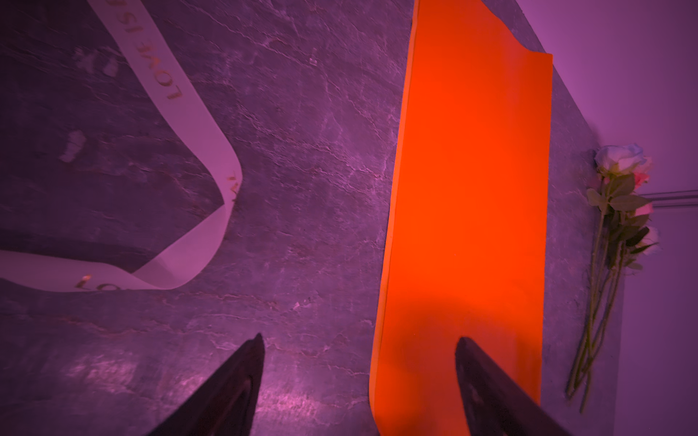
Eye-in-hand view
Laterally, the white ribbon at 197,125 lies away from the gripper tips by 103 mm left.
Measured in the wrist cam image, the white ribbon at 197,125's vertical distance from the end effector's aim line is 64 mm up.
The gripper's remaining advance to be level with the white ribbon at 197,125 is 113 mm.
